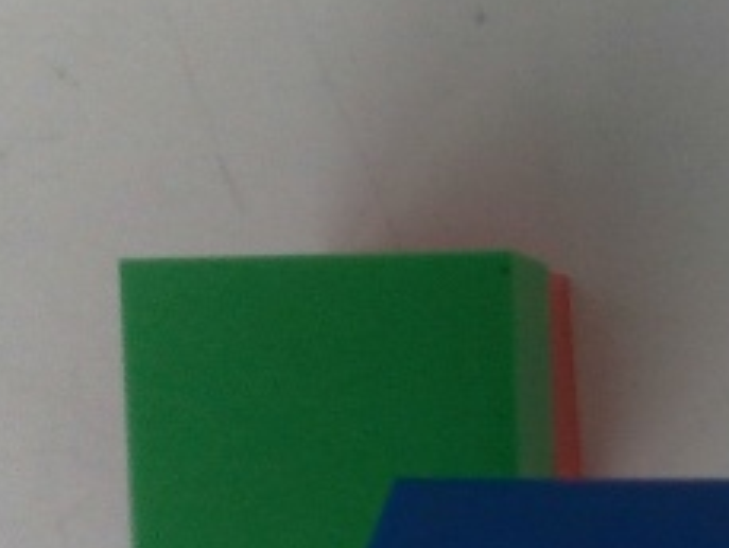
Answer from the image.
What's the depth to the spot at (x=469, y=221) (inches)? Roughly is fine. 11 in.
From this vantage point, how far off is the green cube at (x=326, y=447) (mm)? 187 mm.
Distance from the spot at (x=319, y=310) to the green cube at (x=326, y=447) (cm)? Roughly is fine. 2 cm.
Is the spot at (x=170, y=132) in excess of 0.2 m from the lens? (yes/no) Yes.
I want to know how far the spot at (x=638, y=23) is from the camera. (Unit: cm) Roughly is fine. 28 cm.
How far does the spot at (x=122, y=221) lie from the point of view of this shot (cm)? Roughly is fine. 30 cm.
